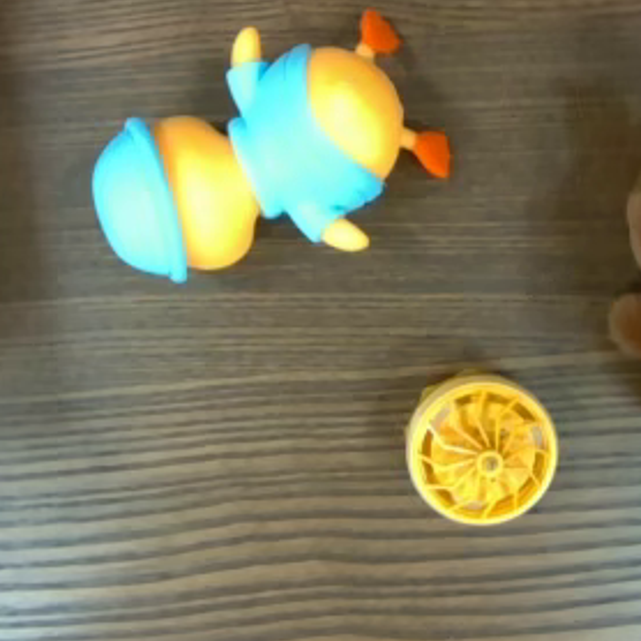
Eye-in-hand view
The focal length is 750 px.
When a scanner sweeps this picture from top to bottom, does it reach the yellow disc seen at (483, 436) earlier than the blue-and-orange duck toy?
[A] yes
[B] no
[B] no
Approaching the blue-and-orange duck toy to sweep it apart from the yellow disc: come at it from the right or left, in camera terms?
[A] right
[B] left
[A] right
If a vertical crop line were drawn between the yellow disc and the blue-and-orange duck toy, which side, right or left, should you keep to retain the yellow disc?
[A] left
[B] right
[B] right
